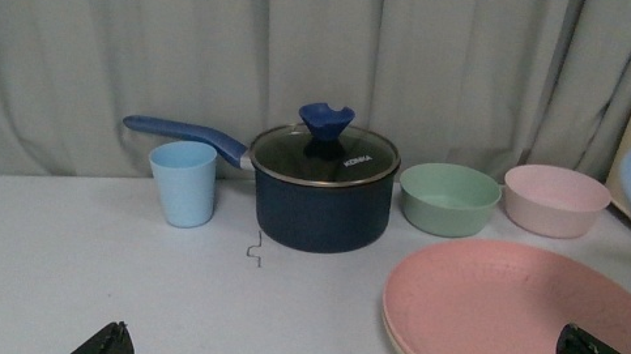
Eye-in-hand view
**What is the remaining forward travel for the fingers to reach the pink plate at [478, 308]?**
0.300 m

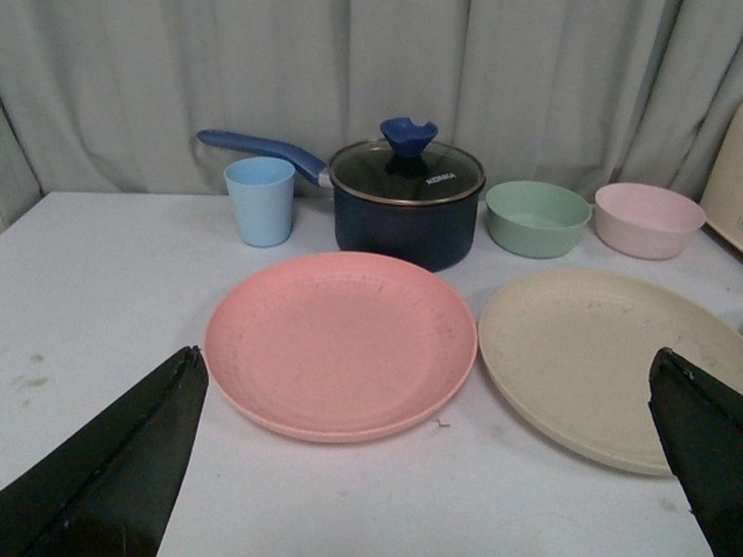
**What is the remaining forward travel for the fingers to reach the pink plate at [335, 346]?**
0.287 m

